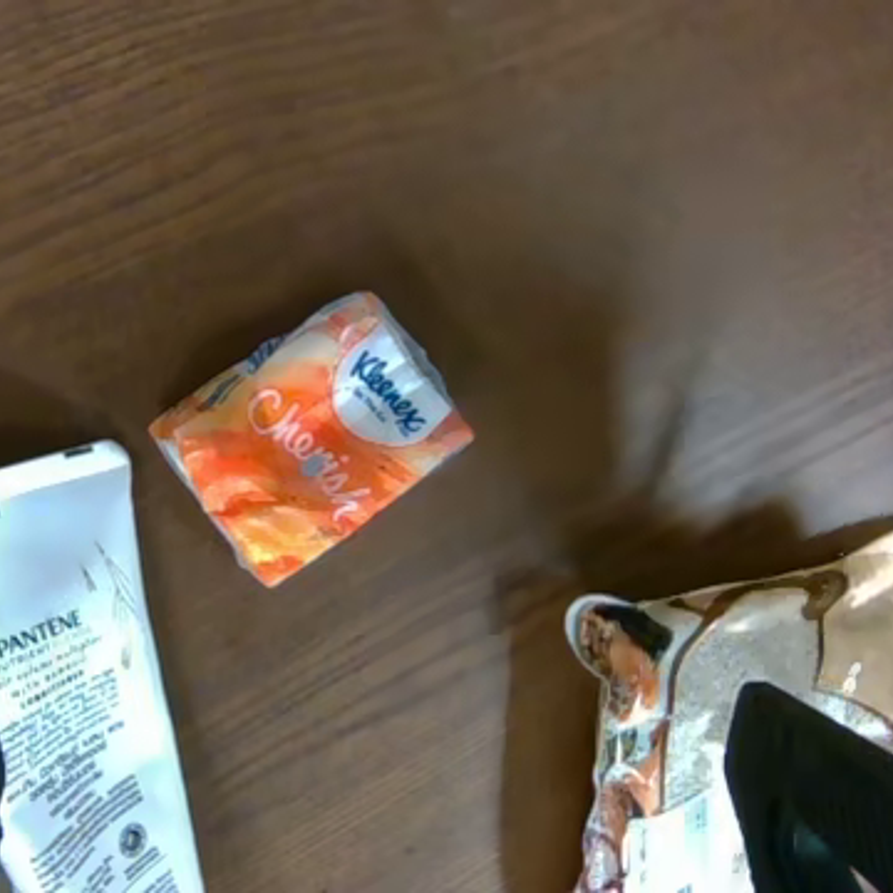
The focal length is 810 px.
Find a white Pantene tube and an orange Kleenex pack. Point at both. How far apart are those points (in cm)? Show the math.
White Pantene tube: pixel (45, 670), depth ≈ 19.3 cm
Orange Kleenex pack: pixel (313, 435), depth ≈ 21.6 cm
Offset in the image plane ≈ 8.5 cm
Depth offset = 21.6 − 19.3 = 2.3 cm
Distance = √(offset in the image plane² + depth offset²) = √(8.5² + 2.3²) = 8.8 cm
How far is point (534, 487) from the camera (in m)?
0.27
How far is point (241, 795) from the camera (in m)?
0.25
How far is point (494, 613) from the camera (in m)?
0.27
